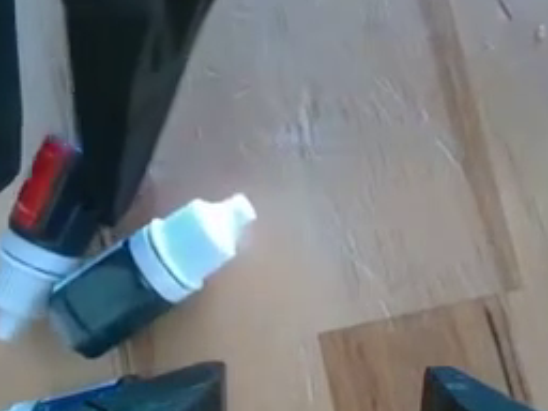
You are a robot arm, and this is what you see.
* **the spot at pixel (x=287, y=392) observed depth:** 0.15m
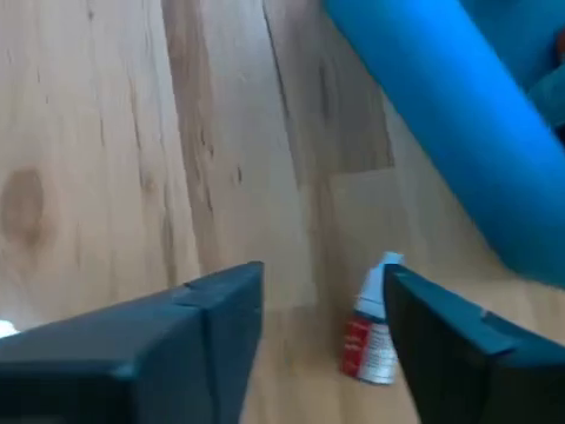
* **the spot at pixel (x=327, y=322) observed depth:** 0.15m
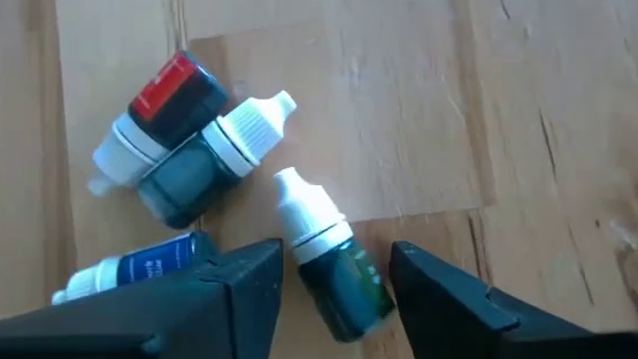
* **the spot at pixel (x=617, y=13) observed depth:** 0.11m
